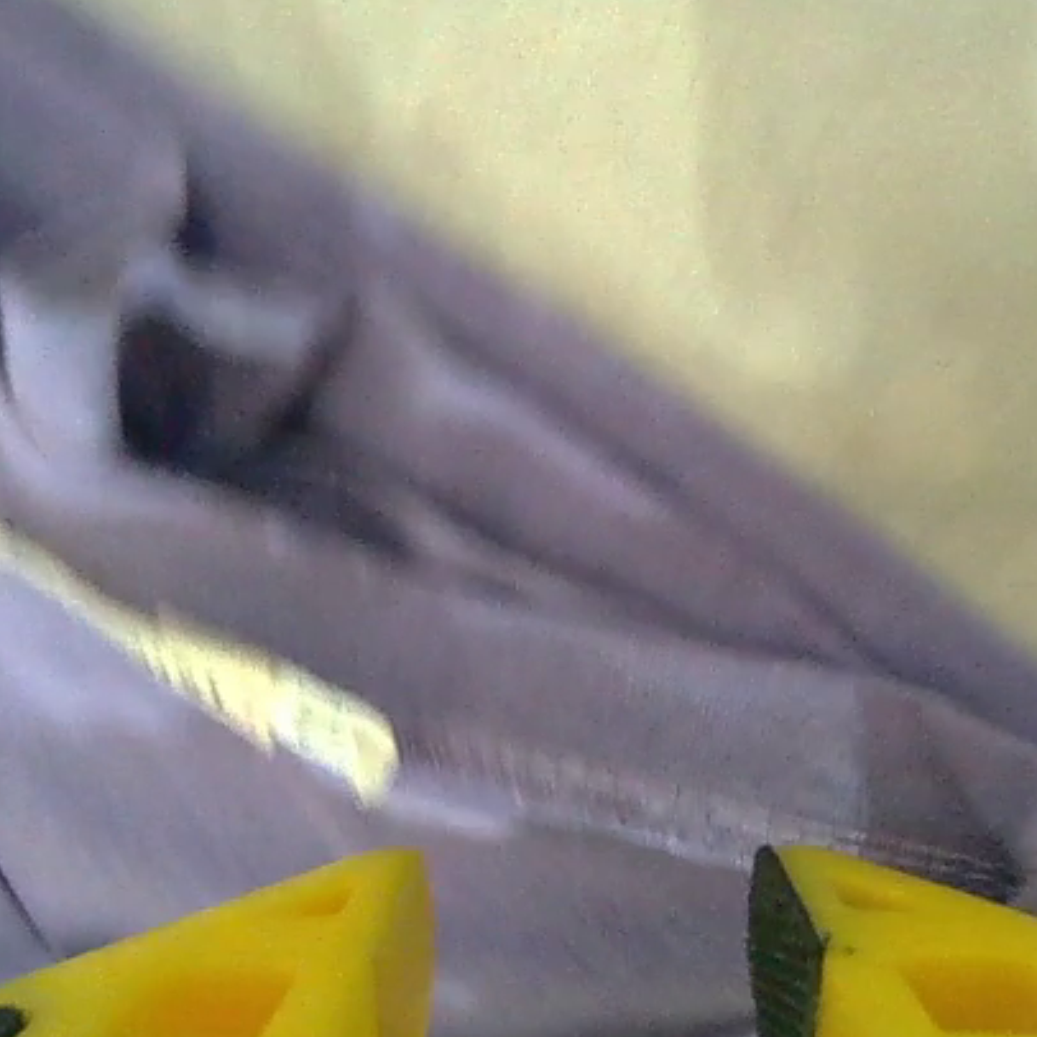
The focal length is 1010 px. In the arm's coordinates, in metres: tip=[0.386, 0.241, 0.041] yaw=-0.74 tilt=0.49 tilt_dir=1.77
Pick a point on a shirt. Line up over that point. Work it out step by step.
Shirt: at (540, 675)
Going straight down, the gripper lands at: (678, 787)
Error right in the picture ~ -0.017 m
Error up in the picture ~ 0.011 m
Picture right, in the arm's axes = (cos(yaw), sin(yaw)) = (cos(-0.74), sin(-0.74)) = (0.738, -0.674)
Picture up, in the arm's axes = (-sin(yaw), cos(yaw)) = (0.674, 0.738)
Move = error right * picture right + error up * picture up = -0.017 * (0.738, -0.674) + 0.011 * (0.674, 0.738) = (-0.005, 0.020) m
Goal = tip + move = (0.386, 0.241) + (-0.005, 0.020) = (0.381, 0.261) m
Length of the move = sqrt((-0.005)**2 + 0.020**2) = 0.021 m
Lined up before moving (within 0.02 m)? 0.021 >= 0.02, so no
